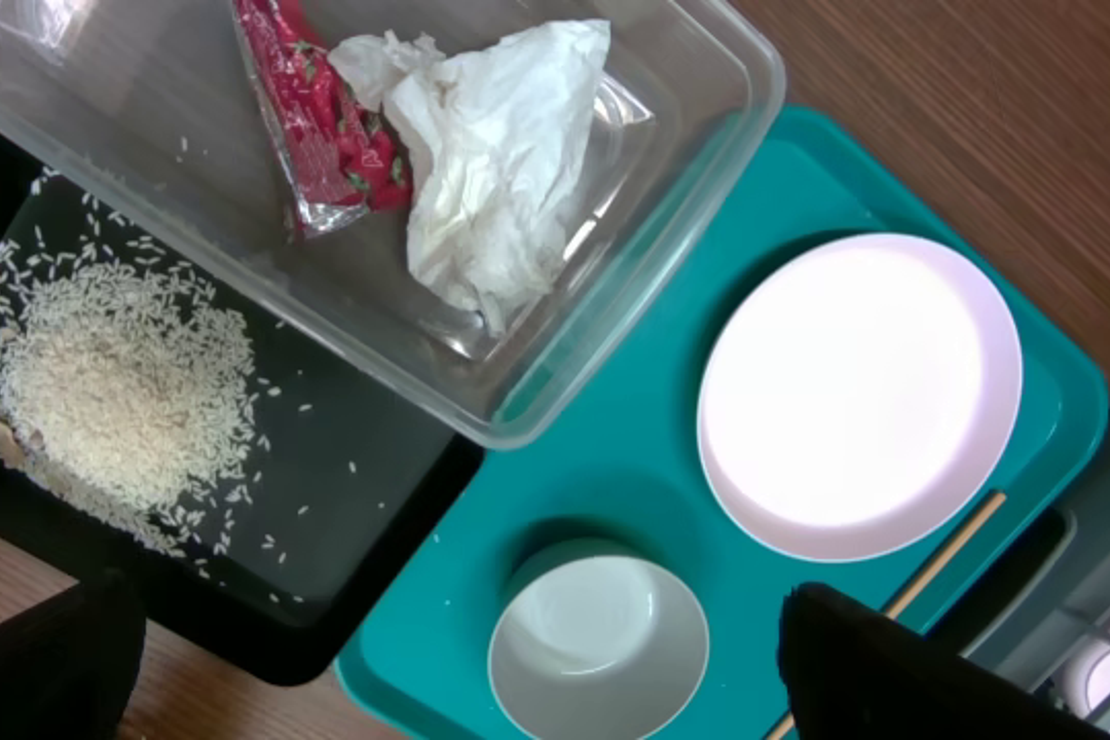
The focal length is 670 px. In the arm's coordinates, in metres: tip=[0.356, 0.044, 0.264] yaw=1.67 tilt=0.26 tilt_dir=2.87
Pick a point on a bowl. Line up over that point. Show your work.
Bowl: pixel (862, 381)
Where the gripper would land: (413, 329)
Error right in the picture ~ 0.257 m
Error up in the picture ~ -0.030 m
Picture right, in the arm's axes = (cos(yaw), sin(yaw)) = (cos(1.67), sin(1.67)) = (-0.099, 0.995)
Picture up, in the arm's axes = (-sin(yaw), cos(yaw)) = (-0.995, -0.099)
Move = error right * picture right + error up * picture up = 0.257 * (-0.099, 0.995) + (-0.030) * (-0.995, -0.099) = (0.004, 0.259) m
Goal = tip + move = (0.356, 0.044) + (0.004, 0.259) = (0.360, 0.303) m
Distance to move = sqrt(0.004**2 + 0.259**2) = 0.259 m
Lined up before moving (within 0.02 m)? 0.259 >= 0.02, so no
